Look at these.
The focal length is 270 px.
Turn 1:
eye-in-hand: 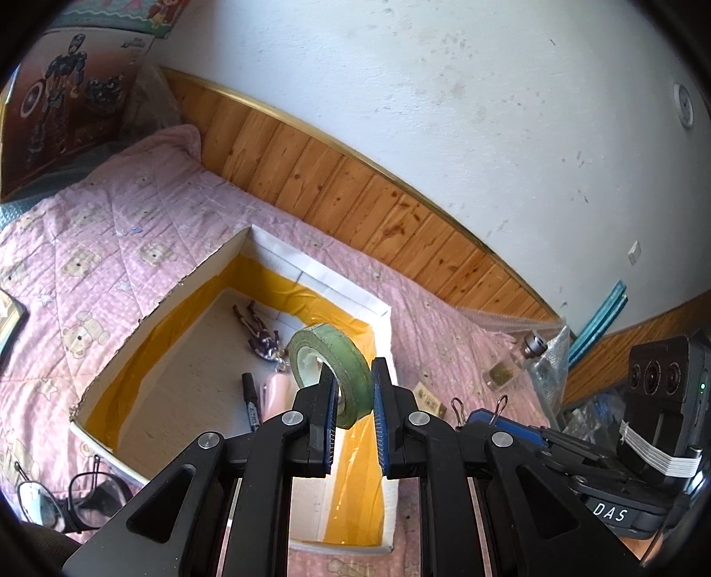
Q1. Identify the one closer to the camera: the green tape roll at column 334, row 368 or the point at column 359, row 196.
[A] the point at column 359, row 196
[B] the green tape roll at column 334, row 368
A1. B

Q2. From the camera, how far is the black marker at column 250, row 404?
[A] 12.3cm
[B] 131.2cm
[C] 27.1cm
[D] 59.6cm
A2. C

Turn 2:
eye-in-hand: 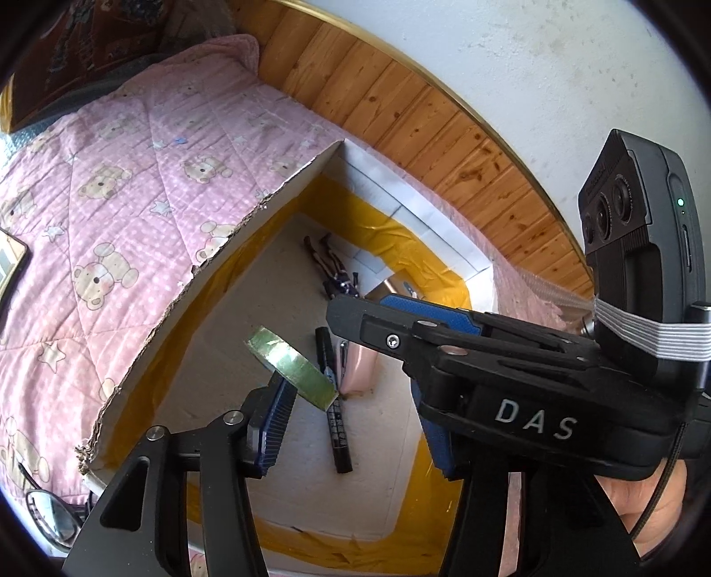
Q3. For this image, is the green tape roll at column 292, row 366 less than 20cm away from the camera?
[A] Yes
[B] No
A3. A

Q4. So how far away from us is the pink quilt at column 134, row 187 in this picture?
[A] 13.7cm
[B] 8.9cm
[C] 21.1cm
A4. C

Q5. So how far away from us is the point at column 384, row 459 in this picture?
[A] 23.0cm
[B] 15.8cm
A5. A

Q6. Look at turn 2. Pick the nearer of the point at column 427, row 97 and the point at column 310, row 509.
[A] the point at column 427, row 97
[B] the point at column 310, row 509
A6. B

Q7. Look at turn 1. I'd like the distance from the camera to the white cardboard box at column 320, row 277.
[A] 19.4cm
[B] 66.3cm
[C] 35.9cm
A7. C

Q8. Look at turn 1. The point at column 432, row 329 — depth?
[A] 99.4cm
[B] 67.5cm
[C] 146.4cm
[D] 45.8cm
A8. B

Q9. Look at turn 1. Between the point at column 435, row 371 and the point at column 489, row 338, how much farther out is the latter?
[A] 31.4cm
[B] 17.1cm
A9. A

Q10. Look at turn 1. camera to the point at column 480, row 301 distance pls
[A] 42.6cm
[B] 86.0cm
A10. B

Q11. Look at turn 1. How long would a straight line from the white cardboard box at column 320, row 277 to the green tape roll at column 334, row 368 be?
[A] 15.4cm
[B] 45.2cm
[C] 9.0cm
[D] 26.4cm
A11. D

